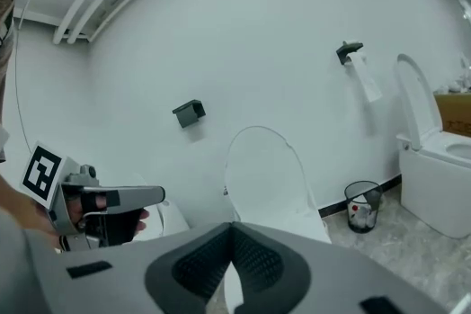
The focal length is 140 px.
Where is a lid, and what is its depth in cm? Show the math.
Pixel: (262, 167)
Endpoints: (226, 180), (301, 164)
Span in the image = sqrt((301 - 226)^2 + (180 - 164)^2) = 77 px
Real span: about 33.6 cm
Depth = focal length * real span / span in the image = 140 * 33.6 / 77 = 61.1 cm
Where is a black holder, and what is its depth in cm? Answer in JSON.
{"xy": [188, 112], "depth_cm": 78.7}
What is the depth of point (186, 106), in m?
0.78
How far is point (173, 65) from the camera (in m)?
0.83
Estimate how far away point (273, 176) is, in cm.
56.4
